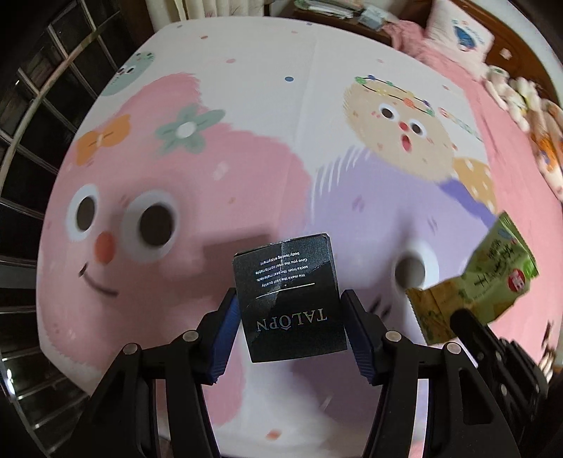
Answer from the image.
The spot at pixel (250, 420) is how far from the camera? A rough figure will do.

15 centimeters.

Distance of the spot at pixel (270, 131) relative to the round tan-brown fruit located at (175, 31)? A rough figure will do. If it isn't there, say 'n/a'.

n/a

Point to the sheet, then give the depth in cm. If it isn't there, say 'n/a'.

(246, 169), 19 centimeters

